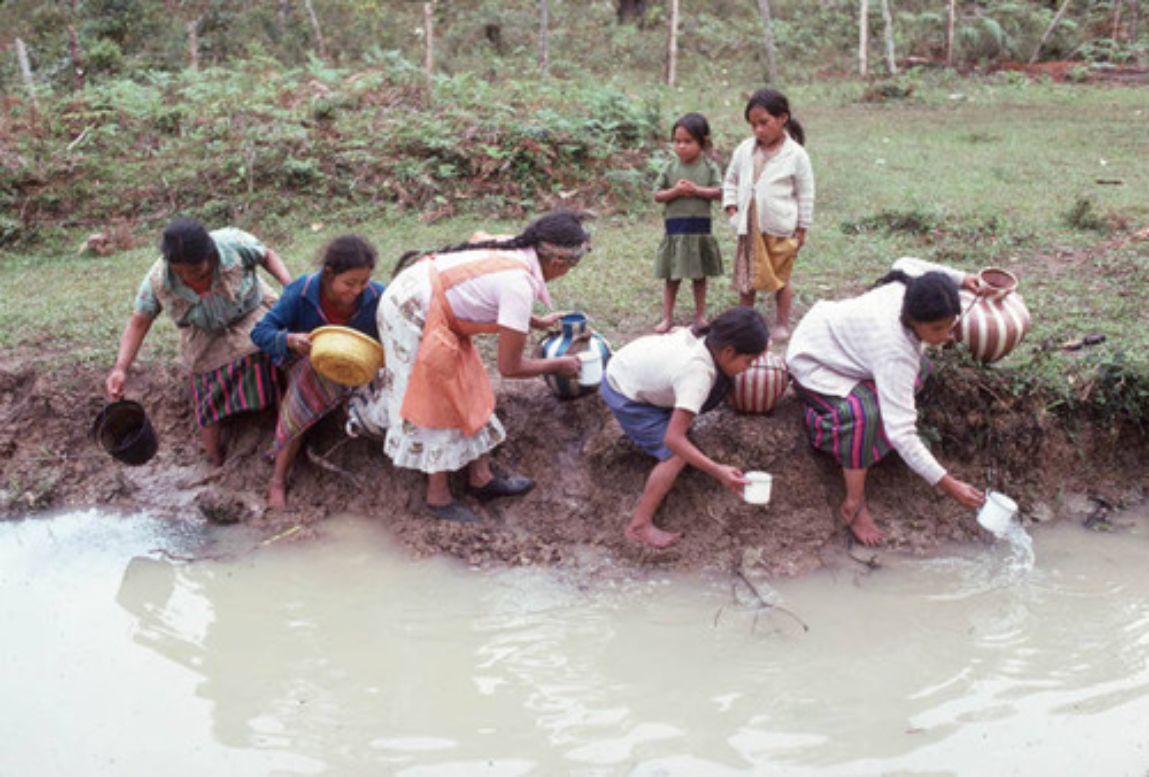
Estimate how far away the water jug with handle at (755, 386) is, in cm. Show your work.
Edges: (730, 405), (782, 358)
Real span: about 30.3 cm
Span in pixels = sqrt((782 - 730)^2 + (405 - 358)^2) = 70 px
Focal length: about 970 px
Depth = focal length * real span / span in pixels = 970 * 30.3 / 70 = 419.9 cm
